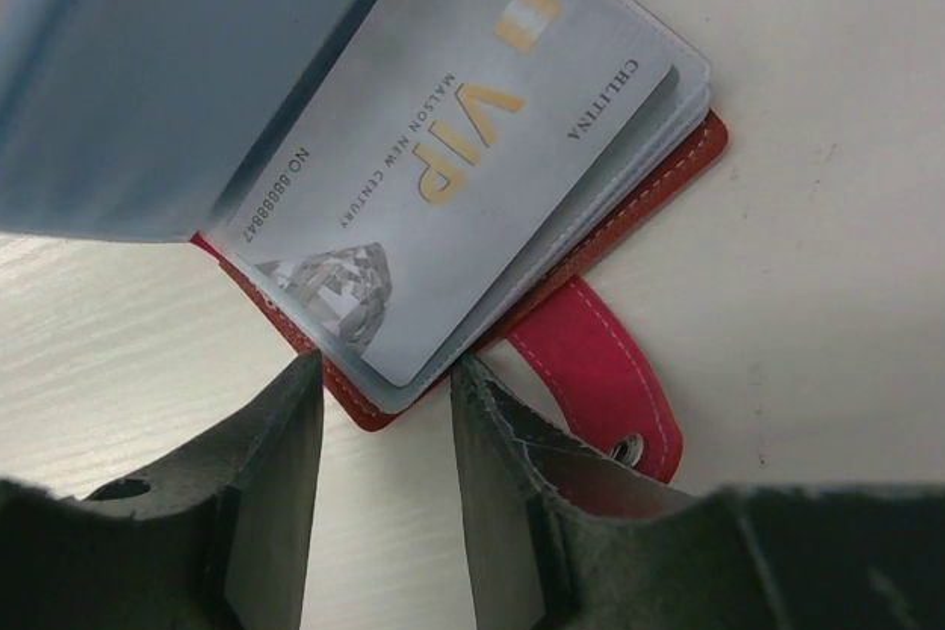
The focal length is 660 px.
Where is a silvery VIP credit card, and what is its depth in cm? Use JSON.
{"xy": [501, 68], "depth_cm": 12.9}
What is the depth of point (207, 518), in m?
0.060
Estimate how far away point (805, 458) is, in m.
0.135
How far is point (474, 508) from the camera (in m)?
0.107
